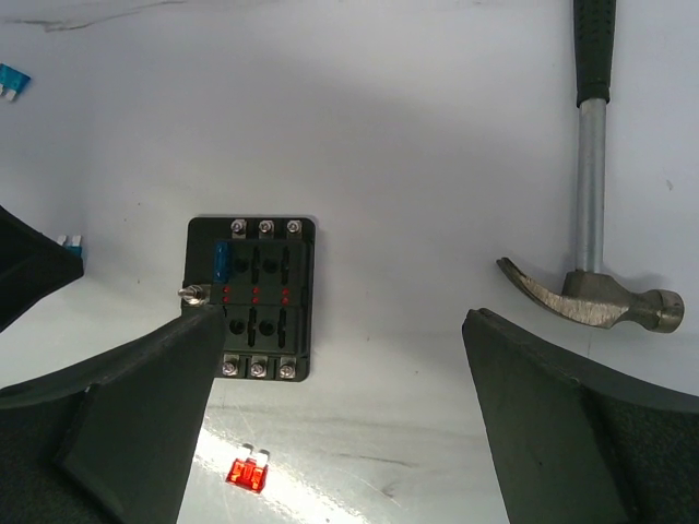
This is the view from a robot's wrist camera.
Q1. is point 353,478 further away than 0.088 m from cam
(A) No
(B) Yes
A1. B

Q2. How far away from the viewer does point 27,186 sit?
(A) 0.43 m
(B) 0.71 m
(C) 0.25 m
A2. C

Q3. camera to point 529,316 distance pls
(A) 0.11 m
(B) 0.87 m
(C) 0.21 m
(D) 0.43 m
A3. C

